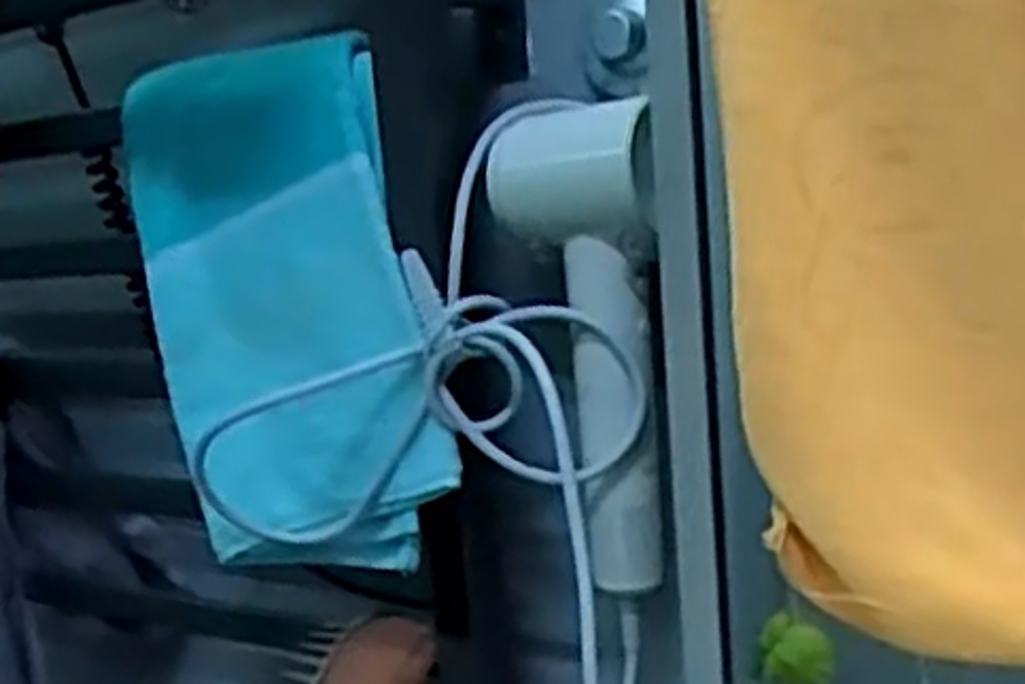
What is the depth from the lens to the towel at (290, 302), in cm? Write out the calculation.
Opposite edges: (232, 51), (344, 567)
Physical size parallel to the image plane ≈ 29.0 cm
Apparent size = √((344 − 232)² + (567 − 51)²) = 528 px
Focal length ≈ 1350 px
Depth = focal length × physical size / apparent size = 1350 × 29.0 / 528 = 74.1 cm
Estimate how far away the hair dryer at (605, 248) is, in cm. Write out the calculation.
Opposite edges: (581, 105), (605, 593)
Physical size parallel to the image plane ≈ 24.6 cm
Apparent size = √((605 − 581)² + (593 − 105)²) = 489 px
Depth = focal length × physical size / apparent size = 1350 × 24.6 / 489 = 67.9 cm
